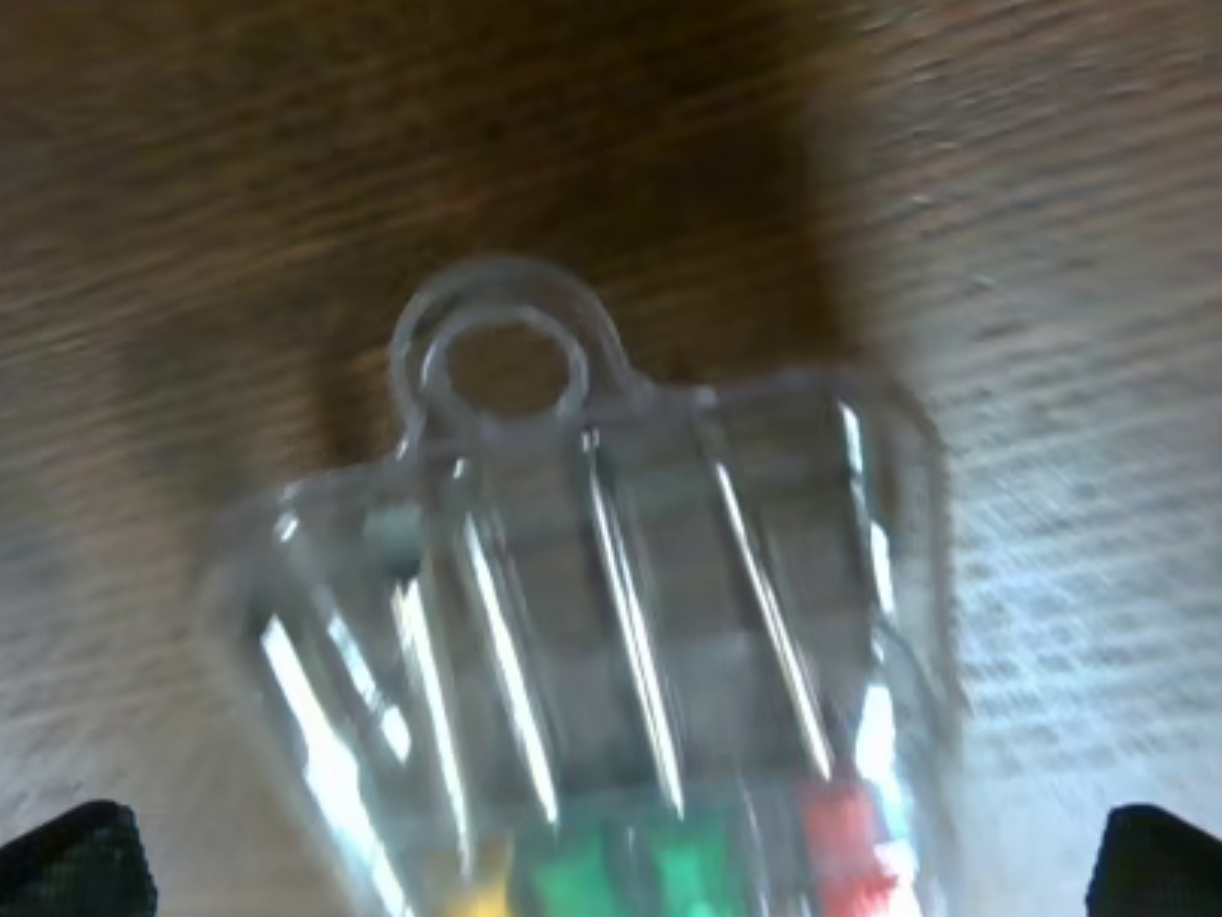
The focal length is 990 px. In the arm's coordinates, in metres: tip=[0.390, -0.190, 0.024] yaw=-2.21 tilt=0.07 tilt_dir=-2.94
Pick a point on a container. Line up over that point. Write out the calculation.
Container: pixel (579, 621)
Where the gripper would land: (602, 664)
Offset right in the picture ≈ -0.003 m
Offset up in the picture ≈ 0.007 m
Picture right, in the arm's axes = (cos(yaw), sin(yaw)) = (cos(-2.21), sin(-2.21)) = (-0.597, -0.803)
Picture up, in the arm's axes = (-sin(yaw), cos(yaw)) = (0.803, -0.597)
Move = offset right × picture right + offset up × picture up = -0.003 × (-0.597, -0.803) + 0.007 × (0.803, -0.597) = (0.007, -0.002) m
New position = tip + move = (0.390, -0.190) + (0.007, -0.002) = (0.397, -0.192) m
Length of the move = √(0.007² + (-0.002)²) = 0.007 m
Lined up before moving (within 0.02 m)? 0.007 < 0.02, so yes
